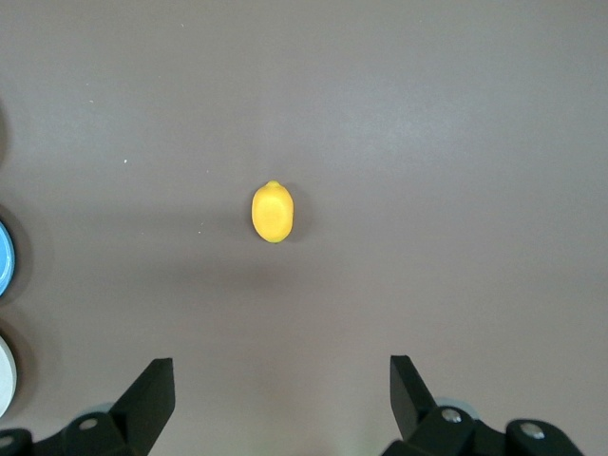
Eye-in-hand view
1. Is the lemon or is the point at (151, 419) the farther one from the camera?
lemon
